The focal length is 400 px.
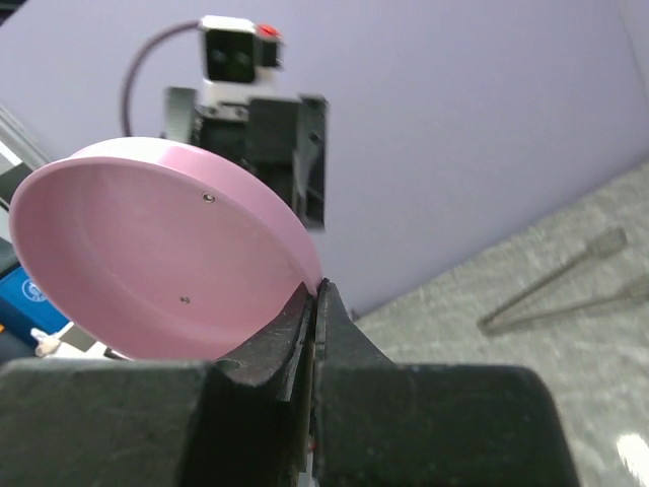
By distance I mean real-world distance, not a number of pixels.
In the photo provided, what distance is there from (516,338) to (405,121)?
433mm

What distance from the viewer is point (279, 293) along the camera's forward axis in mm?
165

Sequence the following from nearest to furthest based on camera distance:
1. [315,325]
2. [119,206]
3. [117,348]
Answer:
[315,325] → [119,206] → [117,348]

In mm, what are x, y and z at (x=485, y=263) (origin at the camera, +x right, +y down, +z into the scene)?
(310, 44, 806)

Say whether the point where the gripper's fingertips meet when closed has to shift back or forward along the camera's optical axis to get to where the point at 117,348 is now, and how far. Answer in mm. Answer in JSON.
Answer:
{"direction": "forward", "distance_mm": 23}

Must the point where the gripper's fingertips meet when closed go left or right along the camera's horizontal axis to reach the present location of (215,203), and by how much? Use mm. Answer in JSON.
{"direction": "left", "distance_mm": 35}

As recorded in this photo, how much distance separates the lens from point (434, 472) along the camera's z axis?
0.029 m

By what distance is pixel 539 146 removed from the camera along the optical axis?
774 mm

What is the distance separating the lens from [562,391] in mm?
516

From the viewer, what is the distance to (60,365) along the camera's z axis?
0.114 feet

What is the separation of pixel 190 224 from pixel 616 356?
57.1cm

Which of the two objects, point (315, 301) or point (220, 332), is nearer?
point (315, 301)

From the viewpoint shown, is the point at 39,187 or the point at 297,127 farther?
the point at 297,127

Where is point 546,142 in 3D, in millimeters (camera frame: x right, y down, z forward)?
(417, -193, 771)

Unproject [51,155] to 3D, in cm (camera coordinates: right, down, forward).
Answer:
(-58.4, -17.8, 82.0)

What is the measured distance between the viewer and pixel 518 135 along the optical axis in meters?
0.766

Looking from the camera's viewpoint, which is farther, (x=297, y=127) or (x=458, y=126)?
(x=458, y=126)

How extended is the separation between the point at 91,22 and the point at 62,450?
88.9cm

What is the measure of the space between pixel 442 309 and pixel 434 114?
1.231ft

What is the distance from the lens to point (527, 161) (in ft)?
2.585

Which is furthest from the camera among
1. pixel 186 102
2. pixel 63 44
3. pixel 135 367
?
pixel 63 44

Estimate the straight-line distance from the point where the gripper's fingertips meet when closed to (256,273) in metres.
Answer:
0.029

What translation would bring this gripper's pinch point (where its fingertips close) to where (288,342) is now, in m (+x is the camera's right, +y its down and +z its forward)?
(-0.004, 0.004, -0.061)

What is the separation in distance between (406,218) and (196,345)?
0.709 meters

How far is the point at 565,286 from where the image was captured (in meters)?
0.642

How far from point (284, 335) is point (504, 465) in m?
0.068

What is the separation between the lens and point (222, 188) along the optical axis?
0.117 m
